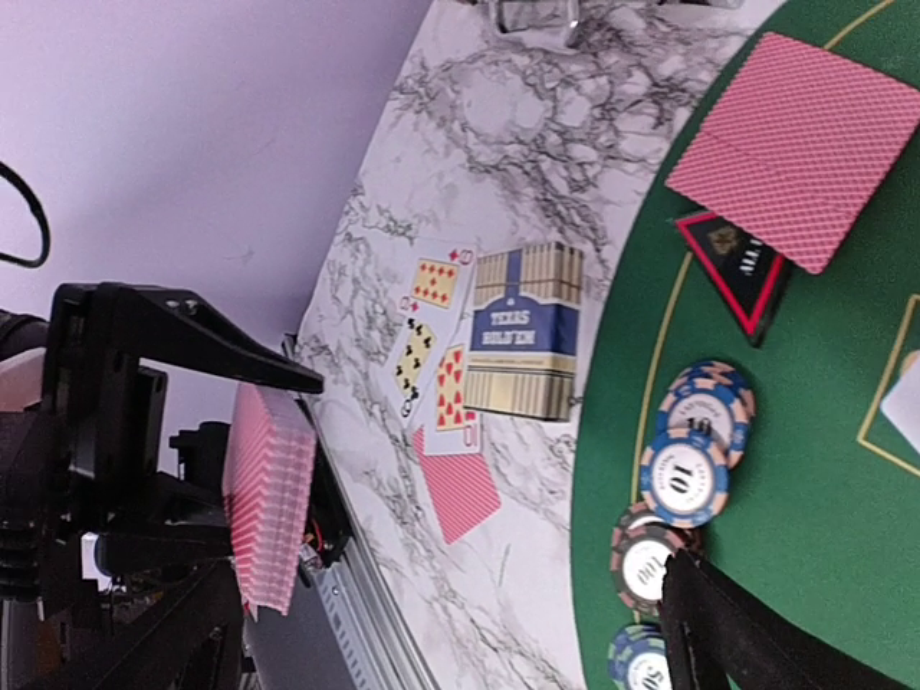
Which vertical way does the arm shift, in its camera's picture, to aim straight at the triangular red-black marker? up
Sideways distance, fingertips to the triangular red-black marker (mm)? right: 115 millimeters
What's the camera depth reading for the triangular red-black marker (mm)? around 165 millimeters
